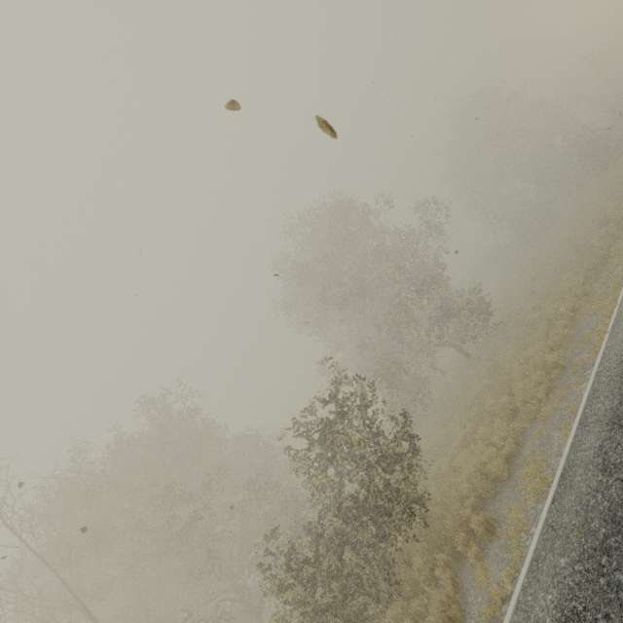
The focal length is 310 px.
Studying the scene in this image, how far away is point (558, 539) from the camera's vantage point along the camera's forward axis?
5.08 m

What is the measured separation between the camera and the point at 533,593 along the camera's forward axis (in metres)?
4.82

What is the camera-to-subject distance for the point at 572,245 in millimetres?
19438

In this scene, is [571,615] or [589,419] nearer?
[571,615]

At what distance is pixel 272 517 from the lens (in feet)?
65.6

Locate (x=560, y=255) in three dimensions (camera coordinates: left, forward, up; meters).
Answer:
(-15.74, 19.72, 3.54)

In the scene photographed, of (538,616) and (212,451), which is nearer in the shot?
(538,616)

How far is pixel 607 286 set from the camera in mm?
10586

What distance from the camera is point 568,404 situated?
8.03 metres

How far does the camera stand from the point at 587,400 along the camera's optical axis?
7051mm

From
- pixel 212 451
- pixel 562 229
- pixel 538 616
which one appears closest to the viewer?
pixel 538 616

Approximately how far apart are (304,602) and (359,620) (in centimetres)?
290

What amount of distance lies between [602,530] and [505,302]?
27538 mm

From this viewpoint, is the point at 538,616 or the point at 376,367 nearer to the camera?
the point at 538,616

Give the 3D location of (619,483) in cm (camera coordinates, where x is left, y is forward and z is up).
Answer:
(-466, 471, -260)

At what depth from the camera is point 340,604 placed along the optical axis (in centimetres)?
905

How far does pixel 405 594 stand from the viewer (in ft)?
28.0

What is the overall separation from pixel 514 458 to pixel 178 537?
1493 cm

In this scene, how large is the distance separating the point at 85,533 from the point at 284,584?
12938 mm

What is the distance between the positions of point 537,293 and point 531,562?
60.3ft

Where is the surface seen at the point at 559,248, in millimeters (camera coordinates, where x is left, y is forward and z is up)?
(-17050, 21438, 4321)

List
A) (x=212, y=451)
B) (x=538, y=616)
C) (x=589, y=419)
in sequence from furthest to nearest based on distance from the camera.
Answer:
(x=212, y=451) > (x=589, y=419) > (x=538, y=616)
